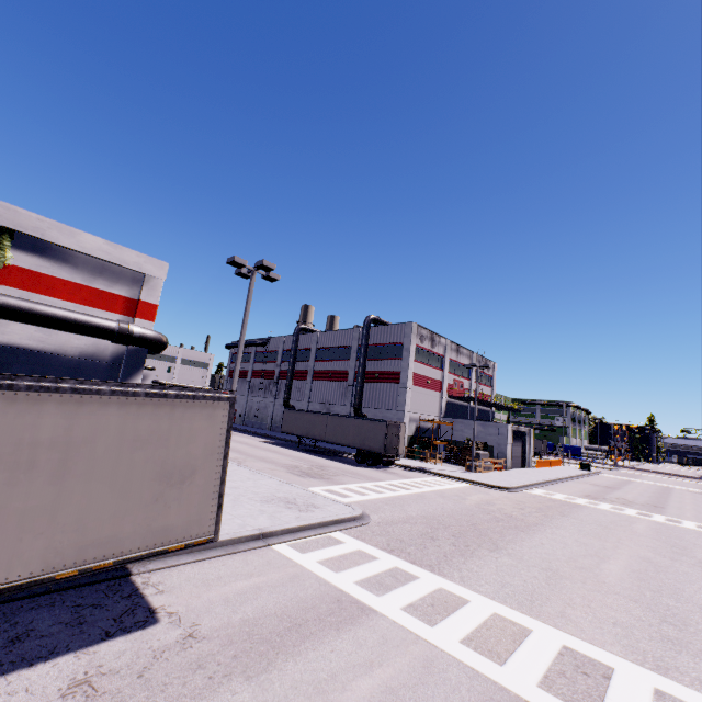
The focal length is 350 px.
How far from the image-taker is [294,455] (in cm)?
3083

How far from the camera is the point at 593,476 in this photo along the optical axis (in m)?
45.9

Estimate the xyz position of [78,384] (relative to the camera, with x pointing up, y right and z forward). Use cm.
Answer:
(-50, -409, 527)

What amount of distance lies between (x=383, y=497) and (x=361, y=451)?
487 inches

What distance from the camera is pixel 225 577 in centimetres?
826

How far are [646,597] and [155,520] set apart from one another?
13132 millimetres

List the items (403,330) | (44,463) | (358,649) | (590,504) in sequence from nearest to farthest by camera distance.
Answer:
(44,463), (358,649), (590,504), (403,330)

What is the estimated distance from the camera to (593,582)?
34.8 ft

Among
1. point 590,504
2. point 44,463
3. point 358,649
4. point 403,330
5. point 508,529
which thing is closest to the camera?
point 44,463

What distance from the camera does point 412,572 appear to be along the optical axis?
9820 millimetres

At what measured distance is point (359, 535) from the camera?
12.2 meters

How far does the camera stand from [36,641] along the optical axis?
555cm

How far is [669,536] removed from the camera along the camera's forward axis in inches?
695

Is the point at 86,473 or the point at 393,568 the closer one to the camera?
the point at 86,473

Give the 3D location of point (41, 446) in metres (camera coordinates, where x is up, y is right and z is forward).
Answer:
(-1.34, -4.33, 4.91)

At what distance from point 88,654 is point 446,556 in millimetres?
9447

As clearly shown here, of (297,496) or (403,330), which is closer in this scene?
(297,496)

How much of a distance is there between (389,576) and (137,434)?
742 centimetres

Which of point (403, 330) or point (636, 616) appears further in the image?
point (403, 330)

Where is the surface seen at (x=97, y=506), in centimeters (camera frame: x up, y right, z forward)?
(-237, -387, 535)

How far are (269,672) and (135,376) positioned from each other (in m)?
16.7

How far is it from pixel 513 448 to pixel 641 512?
17.0 meters

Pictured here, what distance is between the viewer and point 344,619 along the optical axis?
716 centimetres
